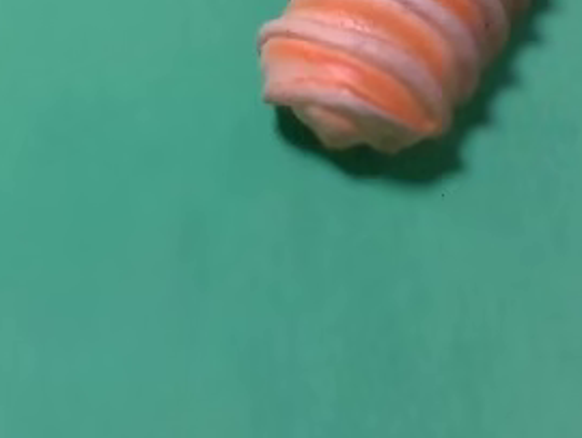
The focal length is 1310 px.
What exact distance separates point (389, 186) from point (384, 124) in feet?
0.084

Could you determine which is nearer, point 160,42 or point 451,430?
point 451,430

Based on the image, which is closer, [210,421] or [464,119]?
[210,421]

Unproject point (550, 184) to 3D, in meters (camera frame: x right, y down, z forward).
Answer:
(0.077, -0.011, 0.402)

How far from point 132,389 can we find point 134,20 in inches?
4.87

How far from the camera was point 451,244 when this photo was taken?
0.389 meters

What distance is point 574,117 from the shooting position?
414 mm

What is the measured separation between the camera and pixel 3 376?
356 mm

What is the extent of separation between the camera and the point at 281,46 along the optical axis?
0.388 m

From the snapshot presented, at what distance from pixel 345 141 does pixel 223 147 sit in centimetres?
3.7

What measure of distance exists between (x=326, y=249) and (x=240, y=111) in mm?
53

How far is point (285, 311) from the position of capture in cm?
37.4

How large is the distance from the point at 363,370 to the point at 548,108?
107 mm

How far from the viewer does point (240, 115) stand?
0.402 meters

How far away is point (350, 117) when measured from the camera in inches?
14.88

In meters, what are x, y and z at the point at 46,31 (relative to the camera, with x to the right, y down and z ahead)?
(-0.078, -0.060, 0.410)

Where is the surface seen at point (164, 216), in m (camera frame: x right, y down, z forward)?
(-0.037, 0.000, 0.384)

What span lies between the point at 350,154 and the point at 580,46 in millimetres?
86

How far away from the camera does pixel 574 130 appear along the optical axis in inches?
16.20

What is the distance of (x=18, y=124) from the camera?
39.3 centimetres

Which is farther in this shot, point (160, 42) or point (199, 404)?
point (160, 42)
